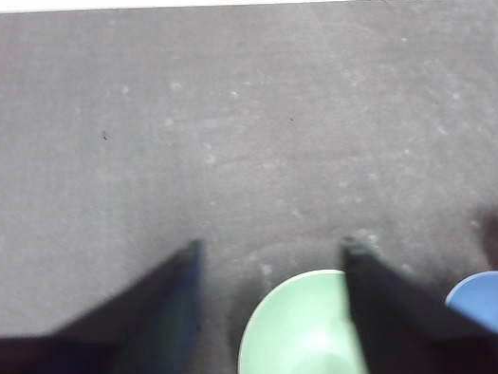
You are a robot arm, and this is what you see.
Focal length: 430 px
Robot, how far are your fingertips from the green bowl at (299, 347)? 28.0 cm
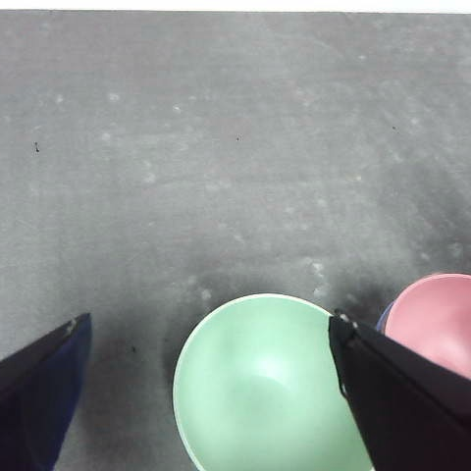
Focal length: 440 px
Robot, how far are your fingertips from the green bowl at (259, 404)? 26.6 cm
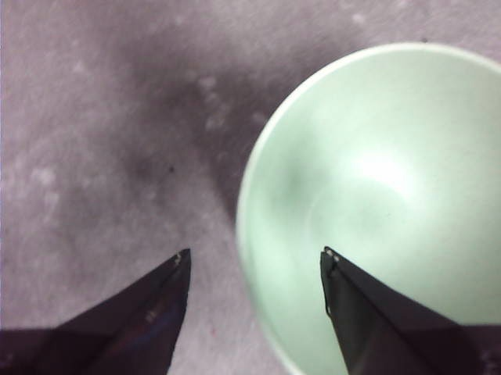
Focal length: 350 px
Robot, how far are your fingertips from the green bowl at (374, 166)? 12.3 cm
